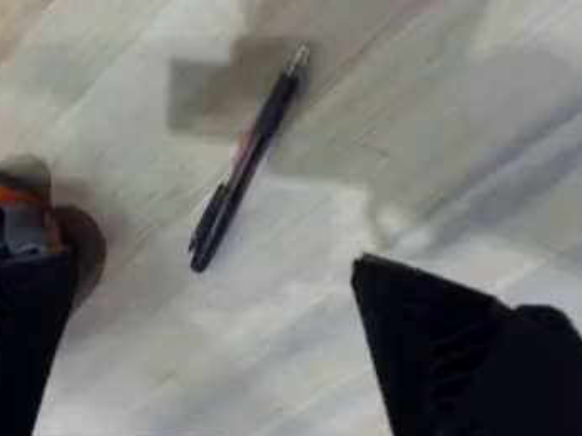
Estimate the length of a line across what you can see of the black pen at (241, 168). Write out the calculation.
Actual size ≈ 14.1 cm
Endpoints: (191, 267), (305, 46)
Size in the image = √((305 - 191)² + (267 - 46)²) = 249 px
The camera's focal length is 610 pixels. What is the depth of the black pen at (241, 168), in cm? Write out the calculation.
Distance from the camera = focal length · actual size / size in the image = 610 · 14.1 / 249 = 34.5 cm
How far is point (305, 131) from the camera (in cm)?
32.9
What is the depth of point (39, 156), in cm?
37.1
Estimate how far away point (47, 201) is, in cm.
38.2
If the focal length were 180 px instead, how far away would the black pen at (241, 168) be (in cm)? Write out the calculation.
Distance from the camera = focal length · actual size / size in the image = 180 · 14.1 / 249 = 10.2 cm
